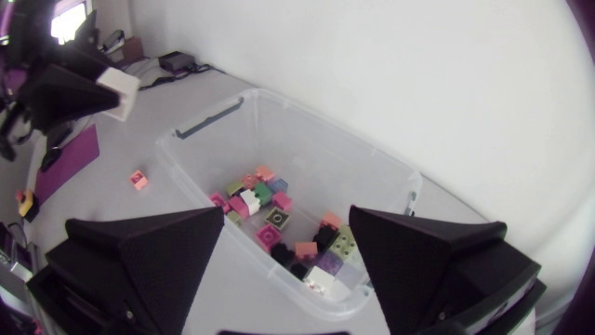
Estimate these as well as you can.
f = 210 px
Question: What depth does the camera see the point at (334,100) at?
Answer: 21.5 in from the camera.

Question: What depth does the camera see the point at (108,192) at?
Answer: 14.0 in from the camera.

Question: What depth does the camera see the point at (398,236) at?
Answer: 2.4 in from the camera.

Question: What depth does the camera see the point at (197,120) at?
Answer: 10.9 in from the camera.

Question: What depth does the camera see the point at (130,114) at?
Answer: 22.7 in from the camera.

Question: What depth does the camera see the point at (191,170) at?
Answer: 11.6 in from the camera.

